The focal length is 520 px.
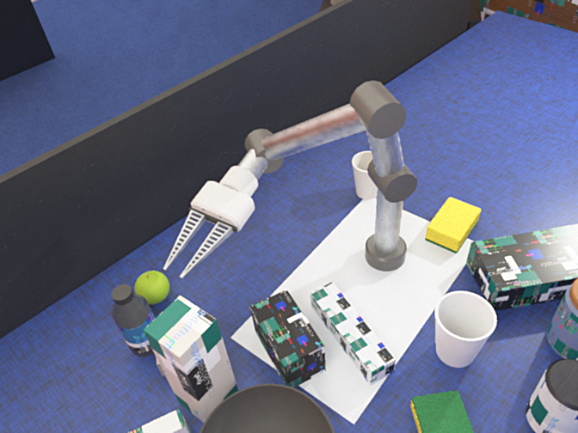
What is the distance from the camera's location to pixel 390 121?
716mm

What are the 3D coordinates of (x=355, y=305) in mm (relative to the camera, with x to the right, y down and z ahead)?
(116, 155, 906)

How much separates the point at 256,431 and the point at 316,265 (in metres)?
0.33

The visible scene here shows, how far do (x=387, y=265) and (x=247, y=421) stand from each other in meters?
0.36

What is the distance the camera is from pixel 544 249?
0.89 metres

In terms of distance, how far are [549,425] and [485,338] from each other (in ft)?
0.44

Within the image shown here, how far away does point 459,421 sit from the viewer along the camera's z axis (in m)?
0.73

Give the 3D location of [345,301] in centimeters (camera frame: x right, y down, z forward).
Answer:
(9.4, 14.3, 86.5)

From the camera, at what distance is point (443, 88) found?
53.97 inches

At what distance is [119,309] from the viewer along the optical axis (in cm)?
79.2

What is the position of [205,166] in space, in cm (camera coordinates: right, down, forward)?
(-19.4, -11.8, 121.5)

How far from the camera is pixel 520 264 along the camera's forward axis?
87.1 cm

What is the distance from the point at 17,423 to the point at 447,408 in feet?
2.13

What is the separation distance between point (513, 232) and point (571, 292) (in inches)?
10.38

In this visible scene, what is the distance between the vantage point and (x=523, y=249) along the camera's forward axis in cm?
89.2

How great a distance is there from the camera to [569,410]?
0.65 meters

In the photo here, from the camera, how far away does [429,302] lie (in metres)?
0.90
